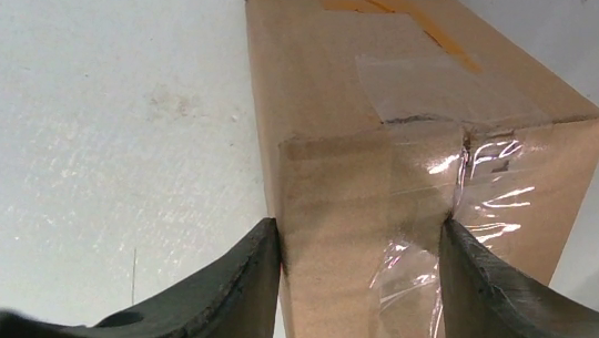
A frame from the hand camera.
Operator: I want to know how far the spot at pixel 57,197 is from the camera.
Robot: Approximately 25.2 cm.
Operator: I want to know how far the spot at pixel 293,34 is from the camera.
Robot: Approximately 17.1 cm.
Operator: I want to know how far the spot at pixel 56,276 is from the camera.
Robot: Approximately 28.2 cm.
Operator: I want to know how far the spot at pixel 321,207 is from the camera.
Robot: Approximately 12.2 cm.
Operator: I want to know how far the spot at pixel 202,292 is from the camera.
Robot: Approximately 9.1 cm.
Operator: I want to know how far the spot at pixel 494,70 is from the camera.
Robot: Approximately 15.0 cm.
